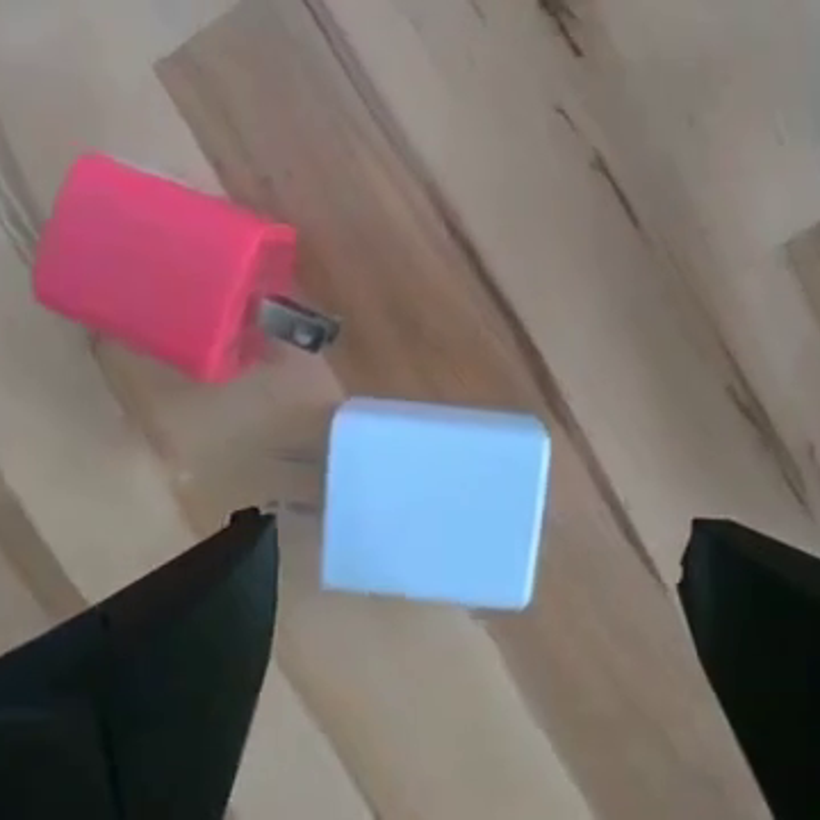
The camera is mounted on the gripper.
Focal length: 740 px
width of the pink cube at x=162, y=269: 4 cm.
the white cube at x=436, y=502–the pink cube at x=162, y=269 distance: 7 cm.
